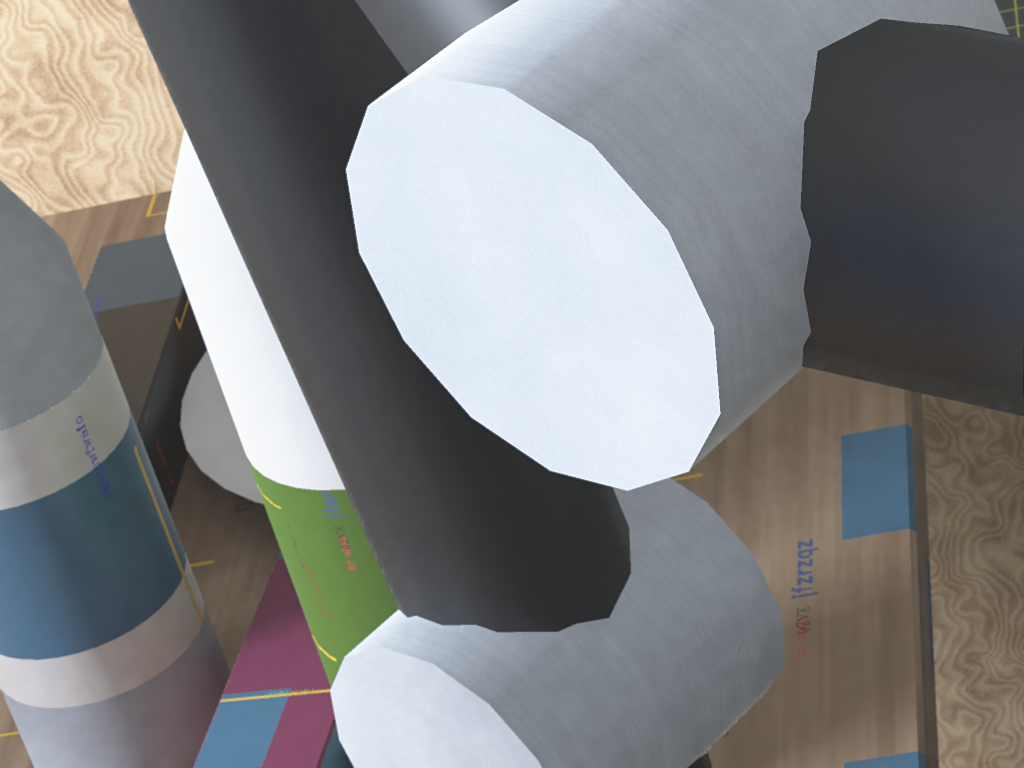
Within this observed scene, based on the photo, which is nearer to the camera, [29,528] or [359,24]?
[359,24]

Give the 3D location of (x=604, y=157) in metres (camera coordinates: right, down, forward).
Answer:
(0.015, -0.036, 0.550)

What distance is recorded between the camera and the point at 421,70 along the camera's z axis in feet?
1.914

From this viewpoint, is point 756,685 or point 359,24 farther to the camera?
point 756,685

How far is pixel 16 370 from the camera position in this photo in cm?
109.7

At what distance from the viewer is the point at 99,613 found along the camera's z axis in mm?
1144

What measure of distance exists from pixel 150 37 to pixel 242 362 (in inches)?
8.10

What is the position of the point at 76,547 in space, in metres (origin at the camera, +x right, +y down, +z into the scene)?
(-0.143, 0.054, 1.131)

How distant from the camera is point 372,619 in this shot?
103.7cm

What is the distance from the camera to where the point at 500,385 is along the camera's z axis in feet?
1.986

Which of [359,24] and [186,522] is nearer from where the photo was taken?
[359,24]

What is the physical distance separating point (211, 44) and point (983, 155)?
0.280 meters

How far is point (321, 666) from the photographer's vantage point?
1145 millimetres

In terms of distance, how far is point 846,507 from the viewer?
1211mm

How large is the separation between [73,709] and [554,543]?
0.350 metres

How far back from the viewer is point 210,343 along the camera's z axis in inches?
39.78

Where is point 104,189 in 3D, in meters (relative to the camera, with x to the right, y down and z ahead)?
(-0.207, -0.099, 1.750)

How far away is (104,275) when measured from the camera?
142.0cm

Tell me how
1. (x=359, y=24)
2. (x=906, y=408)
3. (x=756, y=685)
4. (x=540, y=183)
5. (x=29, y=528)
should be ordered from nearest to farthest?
(x=540, y=183)
(x=359, y=24)
(x=756, y=685)
(x=29, y=528)
(x=906, y=408)

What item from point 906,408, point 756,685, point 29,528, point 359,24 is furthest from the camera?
point 906,408

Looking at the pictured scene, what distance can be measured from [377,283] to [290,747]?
0.518m

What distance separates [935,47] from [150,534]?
616 mm

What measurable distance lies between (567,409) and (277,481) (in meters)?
0.436
